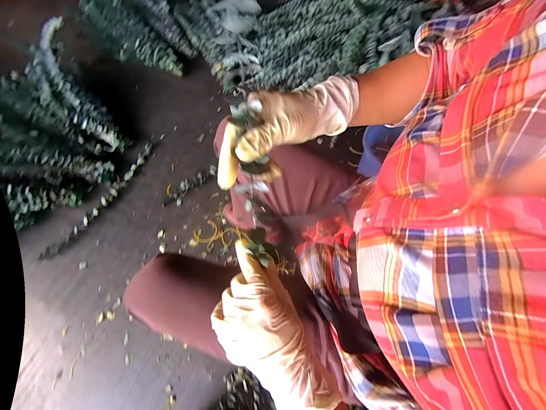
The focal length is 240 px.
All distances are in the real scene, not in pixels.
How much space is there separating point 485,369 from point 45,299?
3.376ft

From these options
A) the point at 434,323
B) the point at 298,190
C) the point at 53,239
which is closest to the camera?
the point at 434,323

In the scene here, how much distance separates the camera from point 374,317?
0.18 meters

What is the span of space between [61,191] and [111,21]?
738mm

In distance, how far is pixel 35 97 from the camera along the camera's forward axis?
876 millimetres

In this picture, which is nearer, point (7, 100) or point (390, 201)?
point (390, 201)

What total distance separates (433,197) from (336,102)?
141 mm

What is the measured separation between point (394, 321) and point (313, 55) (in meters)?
0.98

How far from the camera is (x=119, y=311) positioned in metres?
0.71

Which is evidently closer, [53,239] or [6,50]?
[53,239]

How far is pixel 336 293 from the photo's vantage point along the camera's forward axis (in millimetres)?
305

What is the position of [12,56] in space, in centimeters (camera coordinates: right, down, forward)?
(-136.1, -77.2, 123.4)

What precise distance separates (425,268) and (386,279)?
3.2cm

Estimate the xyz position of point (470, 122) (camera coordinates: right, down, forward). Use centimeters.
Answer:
(14.2, -5.9, 17.0)

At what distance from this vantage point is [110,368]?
2.160 feet

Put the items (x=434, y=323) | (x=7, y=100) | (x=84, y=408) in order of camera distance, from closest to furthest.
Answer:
(x=434, y=323)
(x=84, y=408)
(x=7, y=100)

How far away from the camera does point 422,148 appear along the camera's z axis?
0.644 ft

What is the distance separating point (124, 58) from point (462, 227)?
1378 millimetres

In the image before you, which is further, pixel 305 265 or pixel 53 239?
pixel 53 239

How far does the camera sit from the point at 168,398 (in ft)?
2.08

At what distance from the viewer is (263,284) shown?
23.8 centimetres

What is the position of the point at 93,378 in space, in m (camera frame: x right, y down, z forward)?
(-0.494, 0.478, 0.648)

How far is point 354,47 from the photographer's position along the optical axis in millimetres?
839
